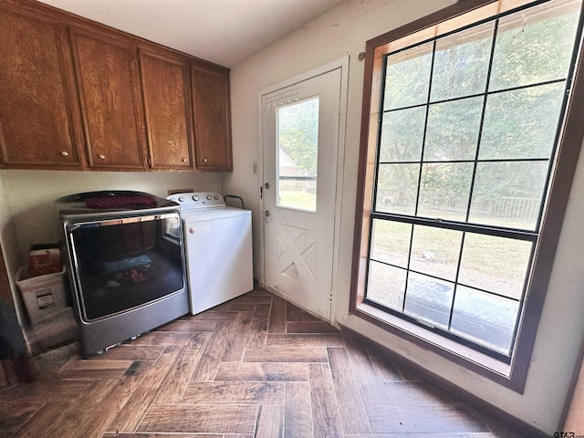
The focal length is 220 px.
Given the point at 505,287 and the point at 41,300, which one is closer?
the point at 505,287

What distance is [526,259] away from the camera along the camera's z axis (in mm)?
1081

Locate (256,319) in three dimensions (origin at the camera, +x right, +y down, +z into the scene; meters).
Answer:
(-0.31, 0.88, 1.96)

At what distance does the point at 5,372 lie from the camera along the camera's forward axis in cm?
129

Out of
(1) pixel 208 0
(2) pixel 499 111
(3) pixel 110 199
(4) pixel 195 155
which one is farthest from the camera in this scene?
(4) pixel 195 155

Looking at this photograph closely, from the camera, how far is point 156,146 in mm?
2014

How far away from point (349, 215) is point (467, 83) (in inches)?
37.7

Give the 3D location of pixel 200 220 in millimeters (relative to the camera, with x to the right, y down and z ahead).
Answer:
(-784, 12, 1914)

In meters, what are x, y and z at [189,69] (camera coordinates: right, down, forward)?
(-0.97, -1.41, 2.11)

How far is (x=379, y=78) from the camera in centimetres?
142

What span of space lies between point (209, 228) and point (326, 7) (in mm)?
1849

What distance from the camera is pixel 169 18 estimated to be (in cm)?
159

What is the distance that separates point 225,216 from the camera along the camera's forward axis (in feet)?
6.76

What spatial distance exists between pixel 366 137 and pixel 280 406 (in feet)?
5.44

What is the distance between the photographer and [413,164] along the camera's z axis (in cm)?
137

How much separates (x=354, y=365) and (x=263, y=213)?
4.92 ft

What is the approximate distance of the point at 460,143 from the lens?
1.20 meters

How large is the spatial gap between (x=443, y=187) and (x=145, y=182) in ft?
8.35

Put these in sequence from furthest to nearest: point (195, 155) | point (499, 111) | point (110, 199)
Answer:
point (195, 155)
point (110, 199)
point (499, 111)

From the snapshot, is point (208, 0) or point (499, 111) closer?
point (499, 111)

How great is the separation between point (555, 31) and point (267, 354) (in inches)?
89.1

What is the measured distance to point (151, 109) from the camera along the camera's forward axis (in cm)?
195

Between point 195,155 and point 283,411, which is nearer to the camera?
point 283,411
